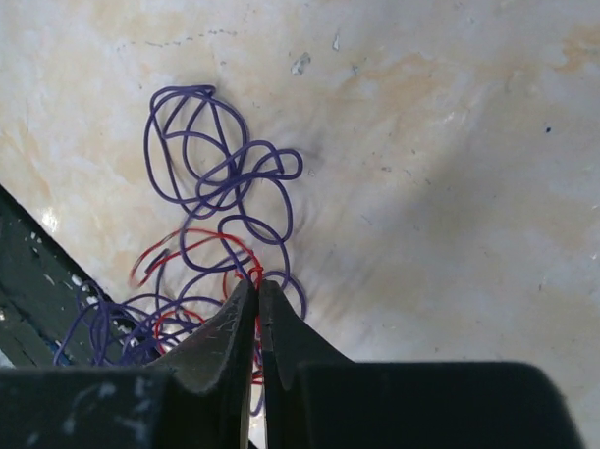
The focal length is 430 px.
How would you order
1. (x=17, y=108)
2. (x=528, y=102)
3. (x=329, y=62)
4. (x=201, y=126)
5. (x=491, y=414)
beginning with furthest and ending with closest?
(x=17, y=108), (x=201, y=126), (x=329, y=62), (x=528, y=102), (x=491, y=414)

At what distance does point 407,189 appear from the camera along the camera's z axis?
149 millimetres

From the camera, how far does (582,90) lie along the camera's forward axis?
121 mm

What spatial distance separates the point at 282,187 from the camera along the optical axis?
0.555ft

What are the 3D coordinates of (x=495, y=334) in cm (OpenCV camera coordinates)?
(6.5, 3.7, 14.6)

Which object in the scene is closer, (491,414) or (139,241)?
(491,414)

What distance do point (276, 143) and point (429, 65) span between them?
2.43 inches

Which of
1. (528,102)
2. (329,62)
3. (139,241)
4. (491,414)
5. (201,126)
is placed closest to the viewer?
(491,414)

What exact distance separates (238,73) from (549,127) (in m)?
0.11

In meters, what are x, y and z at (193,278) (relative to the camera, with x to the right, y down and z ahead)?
(-0.052, 0.027, 0.204)

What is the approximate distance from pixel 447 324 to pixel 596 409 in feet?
0.16

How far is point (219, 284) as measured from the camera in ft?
0.65

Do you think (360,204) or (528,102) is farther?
(360,204)

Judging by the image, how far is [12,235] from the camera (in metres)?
0.27

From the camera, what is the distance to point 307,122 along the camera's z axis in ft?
0.52

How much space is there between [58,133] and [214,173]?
11.3 cm

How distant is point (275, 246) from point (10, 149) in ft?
0.64

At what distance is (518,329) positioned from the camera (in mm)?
142

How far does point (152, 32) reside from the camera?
0.18 metres

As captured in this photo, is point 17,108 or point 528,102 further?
point 17,108

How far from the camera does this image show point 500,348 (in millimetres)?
146

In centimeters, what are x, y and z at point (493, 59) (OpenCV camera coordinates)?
(5.7, -4.9, 12.9)

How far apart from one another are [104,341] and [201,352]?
197 millimetres
